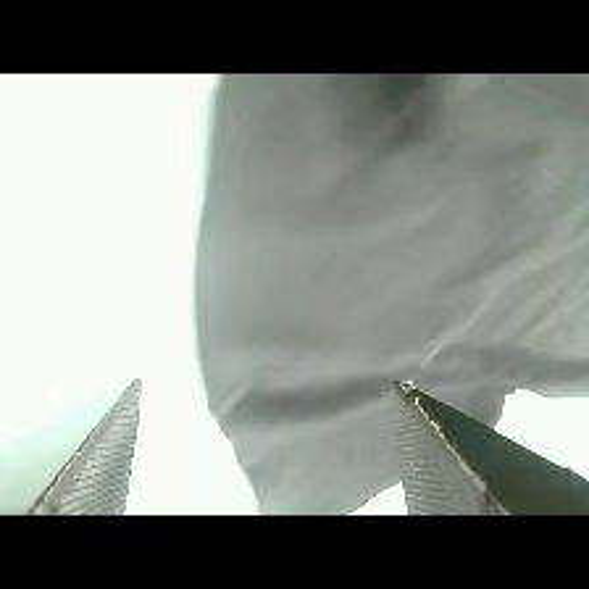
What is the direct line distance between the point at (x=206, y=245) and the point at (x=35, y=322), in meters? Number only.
0.063

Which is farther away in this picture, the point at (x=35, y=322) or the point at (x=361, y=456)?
point at (x=361, y=456)

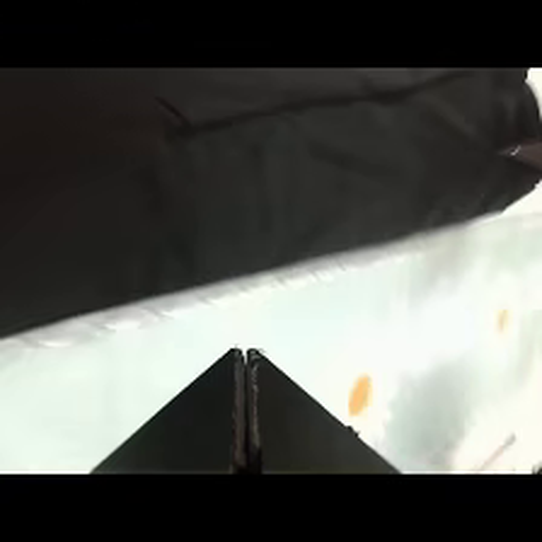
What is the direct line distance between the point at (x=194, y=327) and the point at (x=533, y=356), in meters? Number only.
0.636

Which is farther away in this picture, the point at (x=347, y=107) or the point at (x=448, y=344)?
point at (x=448, y=344)

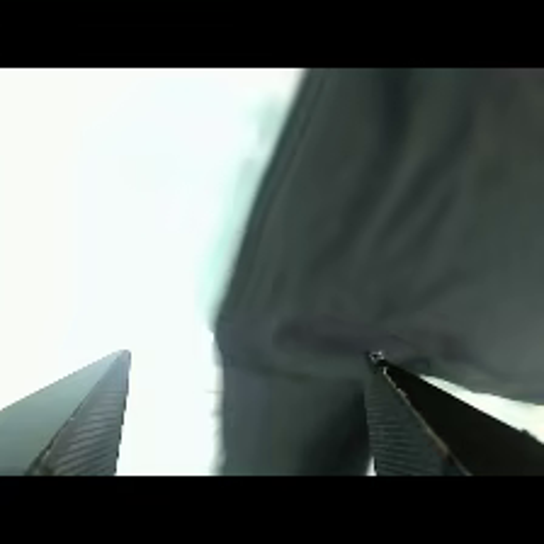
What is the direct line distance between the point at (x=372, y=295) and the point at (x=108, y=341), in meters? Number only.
0.158

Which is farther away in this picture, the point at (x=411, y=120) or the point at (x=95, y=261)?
point at (x=411, y=120)

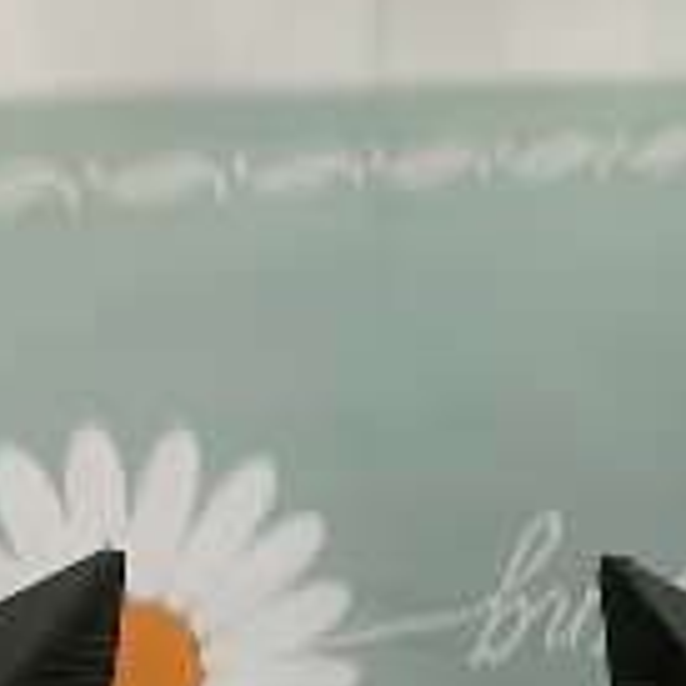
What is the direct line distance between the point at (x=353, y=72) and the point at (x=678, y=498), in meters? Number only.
0.151

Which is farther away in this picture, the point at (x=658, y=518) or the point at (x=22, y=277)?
point at (x=658, y=518)

